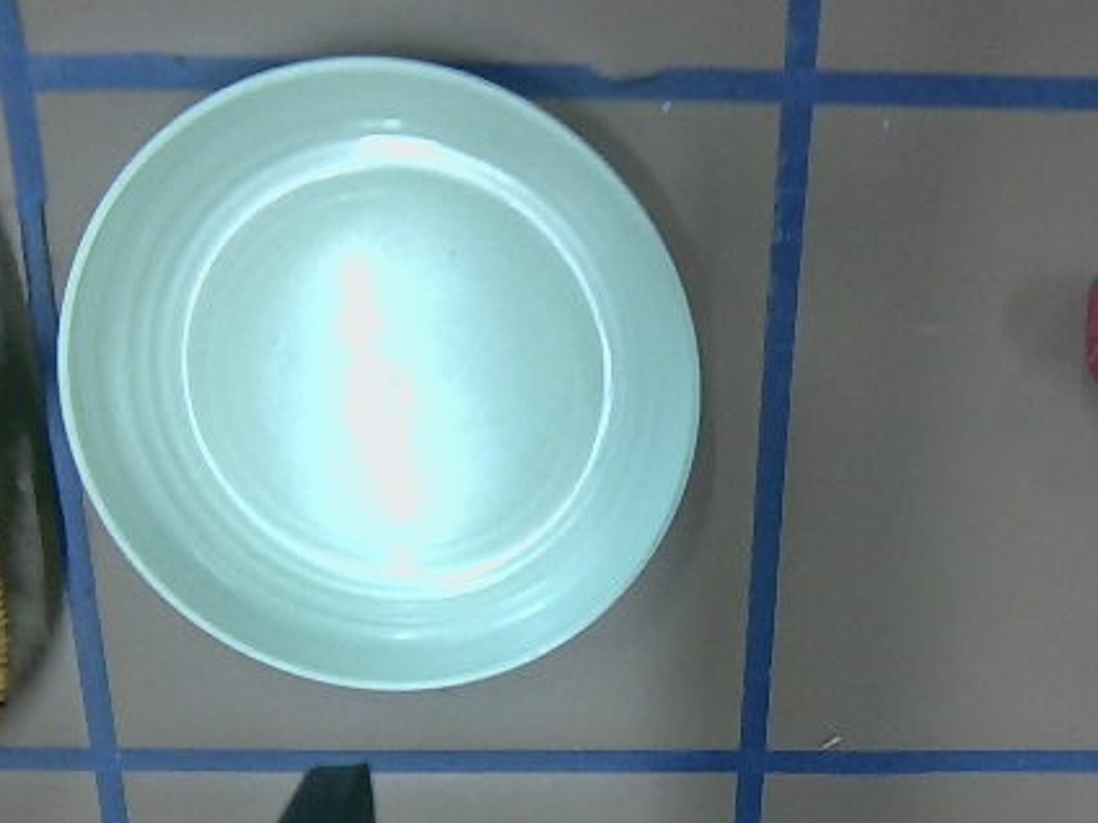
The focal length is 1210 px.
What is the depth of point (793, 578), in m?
0.429
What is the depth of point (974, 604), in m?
0.435
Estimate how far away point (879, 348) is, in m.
0.401
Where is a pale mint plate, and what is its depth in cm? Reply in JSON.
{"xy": [379, 353], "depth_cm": 39.0}
